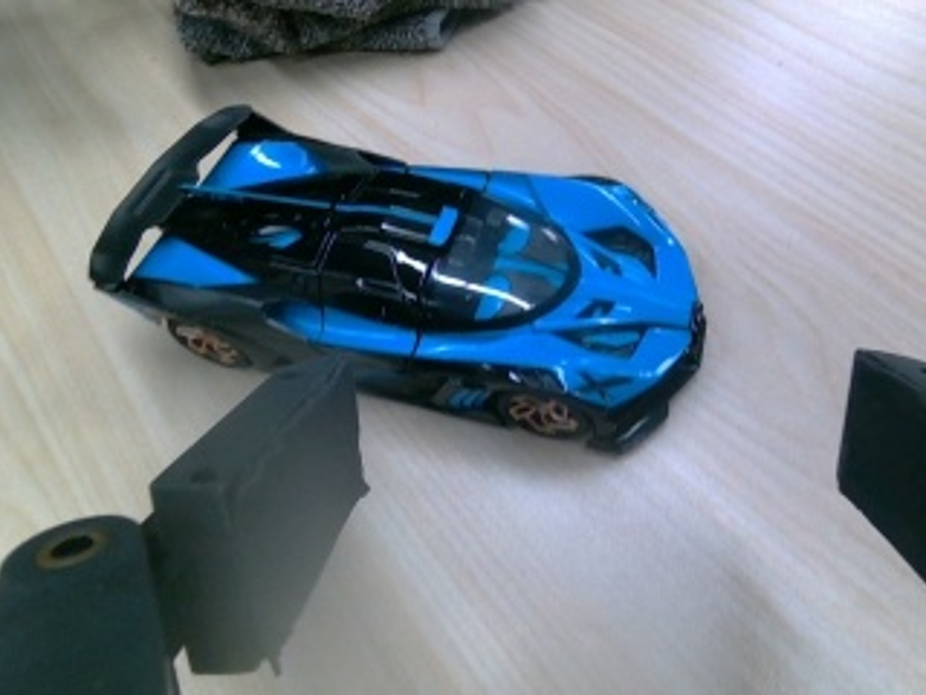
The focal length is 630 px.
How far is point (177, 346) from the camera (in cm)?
17.8
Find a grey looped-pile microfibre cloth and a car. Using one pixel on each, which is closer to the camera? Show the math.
Grey looped-pile microfibre cloth: at (230, 30), depth ≈ 24.6 cm
Car: at (496, 285), depth ≈ 14.9 cm
Compare the depths: 14.9 < 24.6
Answer: car
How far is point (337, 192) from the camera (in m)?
0.159
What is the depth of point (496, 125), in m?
0.221
